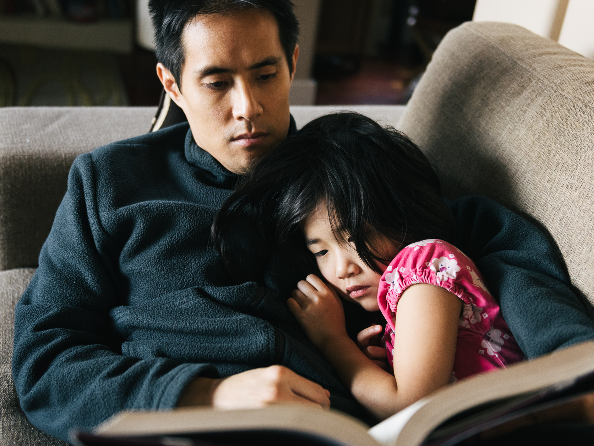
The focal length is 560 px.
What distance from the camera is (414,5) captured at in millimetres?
3713

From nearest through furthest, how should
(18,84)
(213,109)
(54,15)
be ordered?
1. (213,109)
2. (18,84)
3. (54,15)

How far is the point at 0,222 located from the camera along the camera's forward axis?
1171 mm

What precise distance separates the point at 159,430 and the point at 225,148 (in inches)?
25.7

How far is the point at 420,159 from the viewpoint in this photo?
1027mm

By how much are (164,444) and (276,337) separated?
1.40 feet

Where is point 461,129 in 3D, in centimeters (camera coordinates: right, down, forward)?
(33, -19, 113)

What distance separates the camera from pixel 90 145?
49.0 inches

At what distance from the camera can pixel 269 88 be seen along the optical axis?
1.05 meters

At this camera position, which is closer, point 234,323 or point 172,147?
point 234,323

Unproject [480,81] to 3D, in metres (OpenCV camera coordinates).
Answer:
(0.37, -0.28, 1.12)

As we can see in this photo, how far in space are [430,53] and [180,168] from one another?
102 inches

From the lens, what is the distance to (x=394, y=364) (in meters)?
0.83

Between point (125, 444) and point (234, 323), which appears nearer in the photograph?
point (125, 444)

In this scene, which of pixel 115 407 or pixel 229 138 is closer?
pixel 115 407

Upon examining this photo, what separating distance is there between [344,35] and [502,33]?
287 cm

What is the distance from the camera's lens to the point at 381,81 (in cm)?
396

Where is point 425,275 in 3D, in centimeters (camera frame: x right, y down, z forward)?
(19, 8, 81)

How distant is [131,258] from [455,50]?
81 cm

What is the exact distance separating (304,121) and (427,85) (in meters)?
0.34

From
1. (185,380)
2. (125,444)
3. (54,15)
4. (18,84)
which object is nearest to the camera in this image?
(125,444)

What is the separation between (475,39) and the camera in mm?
1198

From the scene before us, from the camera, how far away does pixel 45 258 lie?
3.21 feet
